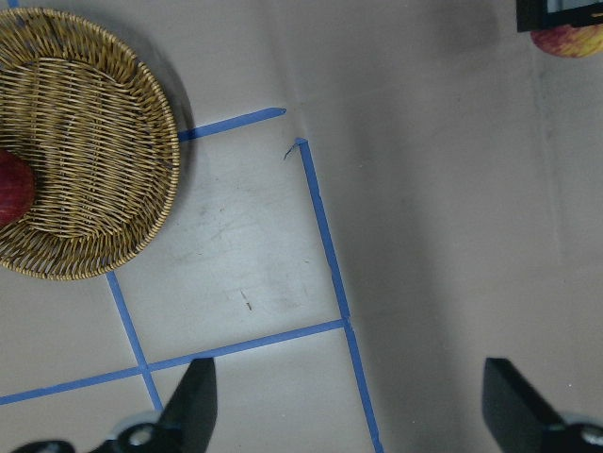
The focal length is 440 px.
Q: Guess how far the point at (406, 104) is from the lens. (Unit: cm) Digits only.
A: 42.7
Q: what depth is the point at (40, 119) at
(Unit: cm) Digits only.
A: 42.5
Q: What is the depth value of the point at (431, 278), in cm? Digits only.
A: 46.7
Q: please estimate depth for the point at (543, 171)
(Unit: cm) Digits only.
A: 44.3
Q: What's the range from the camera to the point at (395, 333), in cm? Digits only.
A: 48.0
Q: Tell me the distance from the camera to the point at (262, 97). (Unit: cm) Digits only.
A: 42.6
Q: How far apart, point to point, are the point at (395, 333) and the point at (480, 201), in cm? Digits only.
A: 16.7
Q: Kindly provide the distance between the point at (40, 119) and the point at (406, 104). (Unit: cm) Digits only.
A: 35.5
